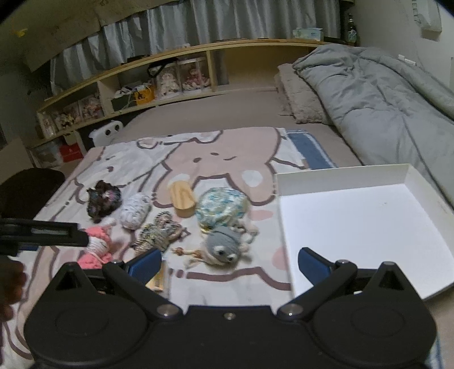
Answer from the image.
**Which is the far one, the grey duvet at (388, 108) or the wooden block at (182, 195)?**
the grey duvet

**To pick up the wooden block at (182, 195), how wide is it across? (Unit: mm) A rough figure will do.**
around 43 mm

